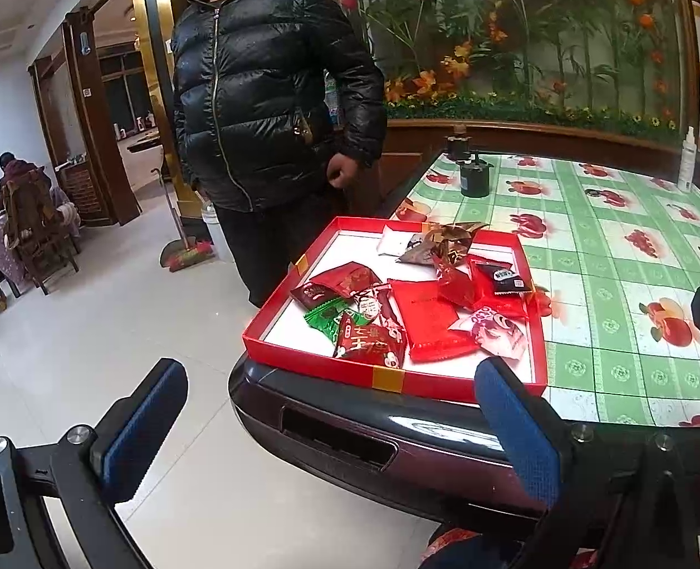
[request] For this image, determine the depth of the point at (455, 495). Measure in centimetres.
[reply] 21.2 centimetres
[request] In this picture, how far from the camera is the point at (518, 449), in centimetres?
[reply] 7.9 centimetres
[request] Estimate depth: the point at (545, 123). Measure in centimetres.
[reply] 125.0 centimetres
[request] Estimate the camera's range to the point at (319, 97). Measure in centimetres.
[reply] 72.7 centimetres
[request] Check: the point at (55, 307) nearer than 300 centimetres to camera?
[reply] yes
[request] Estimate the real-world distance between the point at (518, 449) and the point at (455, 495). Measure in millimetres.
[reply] 177 millimetres
